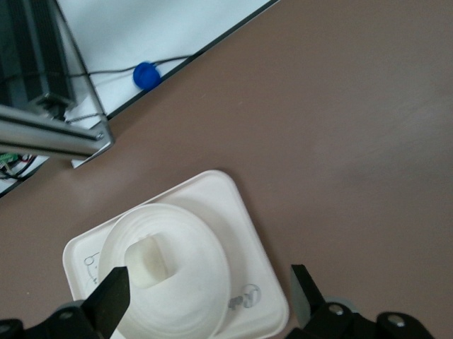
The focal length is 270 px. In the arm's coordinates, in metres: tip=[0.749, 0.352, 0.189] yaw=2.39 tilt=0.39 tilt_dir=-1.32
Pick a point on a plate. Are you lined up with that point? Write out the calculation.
Plate: at (186, 306)
Where the gripper would land: (268, 230)
Error right in the image ≈ -0.112 m
Error up in the image ≈ -0.104 m
Image right, in the arm's axes = (cos(yaw), sin(yaw)) = (cos(2.39), sin(2.39)) = (-0.731, 0.683)
Image up, in the arm's axes = (-sin(yaw), cos(yaw)) = (-0.683, -0.731)
Move = error right · image right + error up · image up = -0.112 · (-0.731, 0.683) + (-0.104) · (-0.683, -0.731) = (0.153, 0.000) m
New position = tip + move = (0.749, 0.352) + (0.153, 0.000) = (0.902, 0.352) m
Length of the move = √(0.153² + 0.000²) = 0.153 m
Lined up (within 0.02 m)? 0.153 ≥ 0.02, so no
